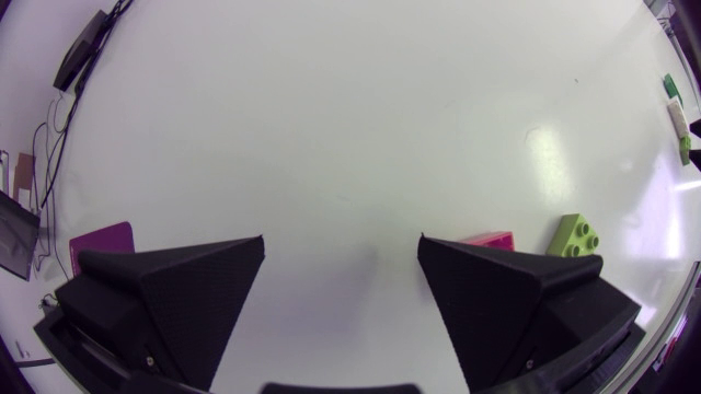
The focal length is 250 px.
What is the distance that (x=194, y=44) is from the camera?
0.201m

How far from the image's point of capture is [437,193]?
0.138 m

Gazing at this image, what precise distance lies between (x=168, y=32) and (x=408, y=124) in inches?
12.26

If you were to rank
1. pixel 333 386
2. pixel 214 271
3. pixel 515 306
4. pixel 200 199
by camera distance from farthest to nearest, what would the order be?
pixel 200 199 → pixel 333 386 → pixel 214 271 → pixel 515 306

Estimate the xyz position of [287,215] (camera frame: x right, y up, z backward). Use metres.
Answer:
(-0.032, -0.023, -0.152)

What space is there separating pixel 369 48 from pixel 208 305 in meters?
0.179

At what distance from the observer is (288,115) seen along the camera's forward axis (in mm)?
164

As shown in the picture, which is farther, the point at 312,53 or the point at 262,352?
the point at 312,53

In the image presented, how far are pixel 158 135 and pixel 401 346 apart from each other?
261mm

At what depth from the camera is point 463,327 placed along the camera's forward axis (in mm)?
69

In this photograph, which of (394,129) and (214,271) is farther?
(394,129)

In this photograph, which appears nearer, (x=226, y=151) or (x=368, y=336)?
(x=368, y=336)

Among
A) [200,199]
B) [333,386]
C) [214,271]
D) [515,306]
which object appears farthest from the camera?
[200,199]

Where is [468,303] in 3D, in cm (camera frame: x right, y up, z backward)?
(4.5, -4.3, -7.0)

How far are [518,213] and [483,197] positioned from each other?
0.094 feet

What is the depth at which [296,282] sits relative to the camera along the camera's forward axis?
0.471 ft

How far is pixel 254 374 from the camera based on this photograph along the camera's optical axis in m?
0.135

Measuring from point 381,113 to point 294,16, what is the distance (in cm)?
12.2

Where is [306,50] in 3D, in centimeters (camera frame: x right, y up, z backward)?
(-2.5, 9.7, -17.1)

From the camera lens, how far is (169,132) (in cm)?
18.4

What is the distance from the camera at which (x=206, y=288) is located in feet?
0.217

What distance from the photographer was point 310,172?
154 millimetres
